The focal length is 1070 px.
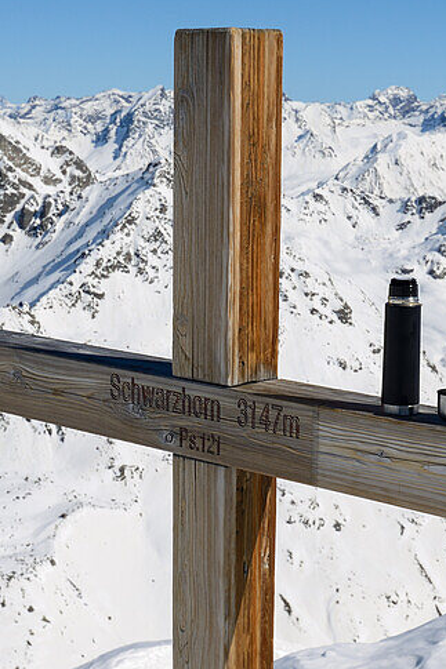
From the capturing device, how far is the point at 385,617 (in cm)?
3977

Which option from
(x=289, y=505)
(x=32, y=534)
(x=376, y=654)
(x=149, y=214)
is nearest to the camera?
(x=376, y=654)

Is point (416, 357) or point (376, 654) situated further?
point (376, 654)

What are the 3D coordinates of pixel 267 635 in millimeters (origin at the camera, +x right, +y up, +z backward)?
(200, -1364, -4785)

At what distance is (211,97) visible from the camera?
4541 mm

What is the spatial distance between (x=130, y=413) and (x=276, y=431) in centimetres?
84

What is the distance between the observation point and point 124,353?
5.39 meters

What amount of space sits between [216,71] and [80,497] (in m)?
34.3

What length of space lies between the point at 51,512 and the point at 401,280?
3346cm

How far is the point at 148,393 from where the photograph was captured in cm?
480

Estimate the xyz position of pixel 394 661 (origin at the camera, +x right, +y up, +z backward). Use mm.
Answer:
(1438, -2752, -8832)

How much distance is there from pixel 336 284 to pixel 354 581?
26924mm

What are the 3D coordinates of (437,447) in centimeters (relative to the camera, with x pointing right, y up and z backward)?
(78, -41, -384)

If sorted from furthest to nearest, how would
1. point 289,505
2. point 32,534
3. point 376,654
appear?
1. point 289,505
2. point 32,534
3. point 376,654

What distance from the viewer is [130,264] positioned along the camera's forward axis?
56.3m

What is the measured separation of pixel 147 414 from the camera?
4.81 metres

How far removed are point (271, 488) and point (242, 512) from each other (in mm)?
222

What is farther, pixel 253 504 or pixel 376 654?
pixel 376 654

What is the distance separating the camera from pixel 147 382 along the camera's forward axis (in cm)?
479

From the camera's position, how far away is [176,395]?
4.70 meters

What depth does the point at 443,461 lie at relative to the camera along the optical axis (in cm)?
382

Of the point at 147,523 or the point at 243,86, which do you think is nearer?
the point at 243,86

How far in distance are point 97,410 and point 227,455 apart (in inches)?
31.7
